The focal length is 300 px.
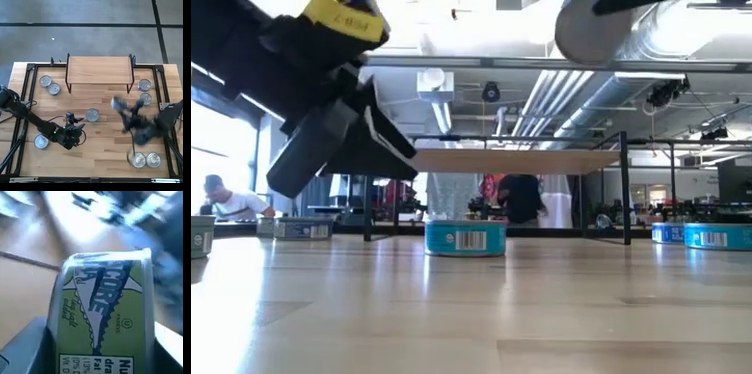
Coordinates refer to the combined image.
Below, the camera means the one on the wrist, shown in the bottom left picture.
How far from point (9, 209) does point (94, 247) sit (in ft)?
1.117

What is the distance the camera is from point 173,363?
0.244 ft

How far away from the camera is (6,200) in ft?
1.882

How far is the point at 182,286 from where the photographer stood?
11.531ft

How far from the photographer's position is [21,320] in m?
0.461

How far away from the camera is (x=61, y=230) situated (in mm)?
748

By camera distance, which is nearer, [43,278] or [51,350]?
[51,350]

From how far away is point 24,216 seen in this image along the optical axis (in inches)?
25.81

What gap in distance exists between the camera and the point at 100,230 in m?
0.998

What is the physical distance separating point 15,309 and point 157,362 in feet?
1.331

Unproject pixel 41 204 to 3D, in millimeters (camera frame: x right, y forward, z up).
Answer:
(-131, 758, 203)

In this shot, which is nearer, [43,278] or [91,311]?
[91,311]

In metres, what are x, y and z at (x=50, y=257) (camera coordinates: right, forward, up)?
(-0.091, 0.645, 0.056)

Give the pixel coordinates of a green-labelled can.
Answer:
[107, 341]

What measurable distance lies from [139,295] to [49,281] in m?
0.507

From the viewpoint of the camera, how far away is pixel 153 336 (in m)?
0.086

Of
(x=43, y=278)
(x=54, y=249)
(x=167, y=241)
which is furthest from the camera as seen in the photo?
(x=167, y=241)
